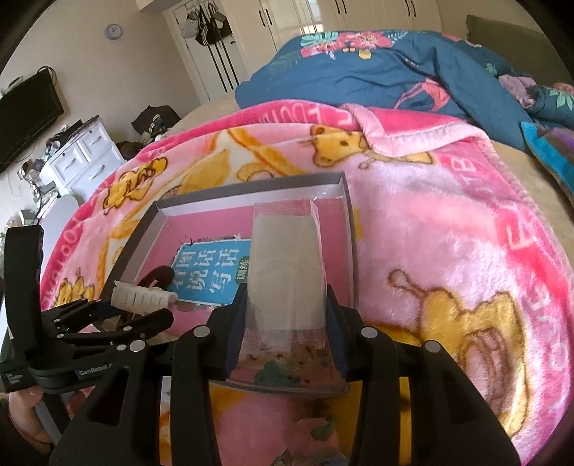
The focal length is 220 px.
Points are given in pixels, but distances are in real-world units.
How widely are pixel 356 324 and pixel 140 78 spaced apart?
282.6cm

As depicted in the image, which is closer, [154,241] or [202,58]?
[154,241]

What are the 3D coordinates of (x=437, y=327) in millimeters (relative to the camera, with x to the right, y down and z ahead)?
(126, 76, 138)

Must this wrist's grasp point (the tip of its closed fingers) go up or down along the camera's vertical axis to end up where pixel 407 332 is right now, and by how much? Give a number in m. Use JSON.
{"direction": "down", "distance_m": 0.043}

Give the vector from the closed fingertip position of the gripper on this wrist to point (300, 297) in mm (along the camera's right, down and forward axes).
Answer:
(7, -3, -13)

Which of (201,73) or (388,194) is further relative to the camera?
(201,73)

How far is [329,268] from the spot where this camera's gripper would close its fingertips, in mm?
88

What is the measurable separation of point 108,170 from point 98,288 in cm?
134.9

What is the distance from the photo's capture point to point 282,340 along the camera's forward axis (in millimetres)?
109

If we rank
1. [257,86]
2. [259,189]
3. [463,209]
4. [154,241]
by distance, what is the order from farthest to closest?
[257,86]
[154,241]
[259,189]
[463,209]

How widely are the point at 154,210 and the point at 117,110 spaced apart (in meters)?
2.092

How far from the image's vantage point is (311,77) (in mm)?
374

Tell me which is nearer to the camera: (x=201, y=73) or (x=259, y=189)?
(x=259, y=189)

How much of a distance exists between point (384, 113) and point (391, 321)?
13.88 inches

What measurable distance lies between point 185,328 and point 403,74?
589mm

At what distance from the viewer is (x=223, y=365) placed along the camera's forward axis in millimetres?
61

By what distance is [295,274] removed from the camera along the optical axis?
4.84 inches

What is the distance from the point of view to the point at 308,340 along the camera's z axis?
109 millimetres

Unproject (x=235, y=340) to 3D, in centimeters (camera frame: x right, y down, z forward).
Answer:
(-2.0, 4.2, 8.0)

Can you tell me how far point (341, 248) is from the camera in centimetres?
21.8

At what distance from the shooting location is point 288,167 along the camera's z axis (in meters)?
0.347

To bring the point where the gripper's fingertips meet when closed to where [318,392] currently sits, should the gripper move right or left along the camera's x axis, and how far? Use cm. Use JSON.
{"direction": "right", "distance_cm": 2.0}

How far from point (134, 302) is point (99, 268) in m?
0.251

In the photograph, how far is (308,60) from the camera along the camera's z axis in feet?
1.238

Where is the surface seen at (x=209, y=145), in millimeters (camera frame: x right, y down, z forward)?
(-183, -218, 478)

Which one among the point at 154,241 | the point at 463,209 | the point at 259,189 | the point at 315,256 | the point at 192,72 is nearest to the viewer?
the point at 315,256

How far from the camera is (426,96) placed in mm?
346
